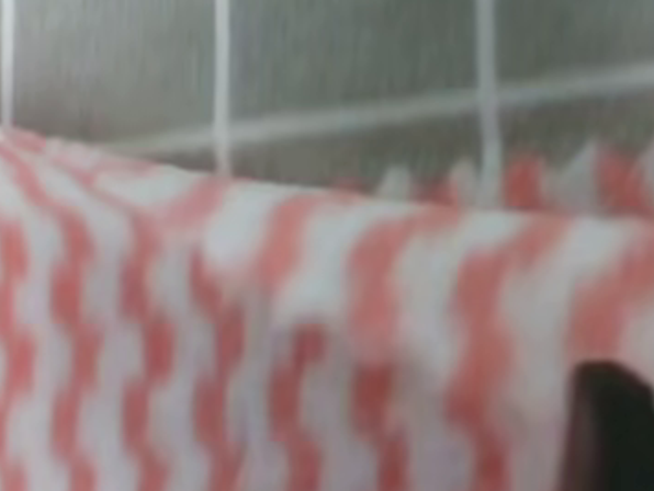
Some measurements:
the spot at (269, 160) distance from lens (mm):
188
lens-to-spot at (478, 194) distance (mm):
172
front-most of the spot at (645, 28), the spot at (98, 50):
spot at (645, 28)
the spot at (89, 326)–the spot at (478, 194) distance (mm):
68
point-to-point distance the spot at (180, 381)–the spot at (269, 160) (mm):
40
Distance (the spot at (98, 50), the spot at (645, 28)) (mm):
99
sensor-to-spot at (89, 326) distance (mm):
186
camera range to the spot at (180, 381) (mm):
178
